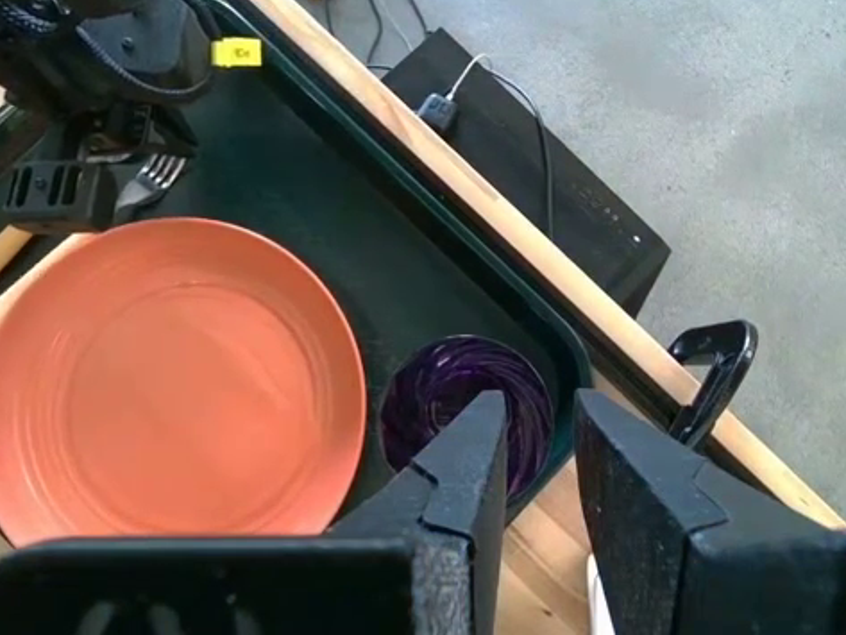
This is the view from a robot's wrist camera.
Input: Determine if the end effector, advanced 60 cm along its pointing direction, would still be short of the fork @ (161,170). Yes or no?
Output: no
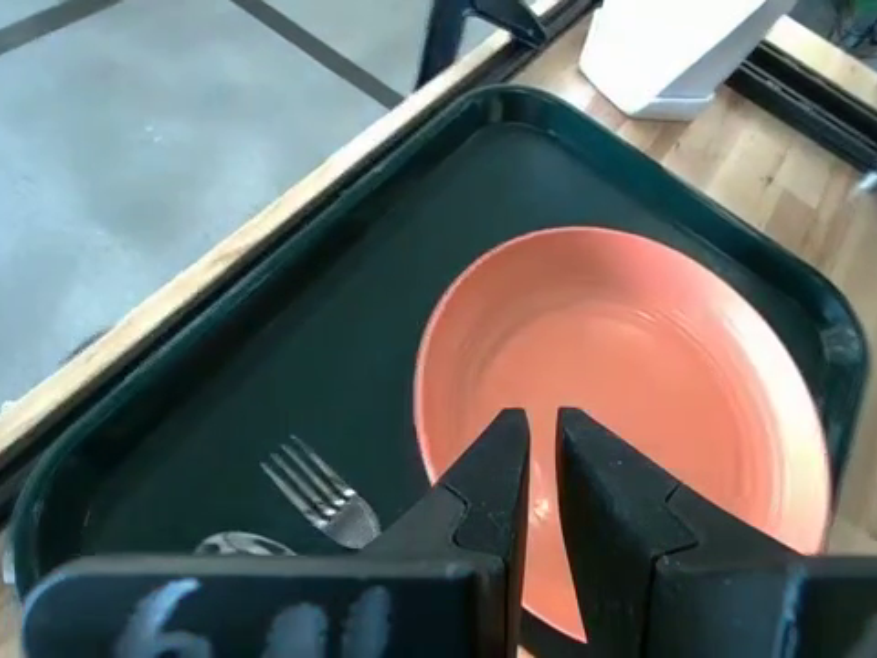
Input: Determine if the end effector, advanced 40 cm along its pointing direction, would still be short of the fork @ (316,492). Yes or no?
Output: no
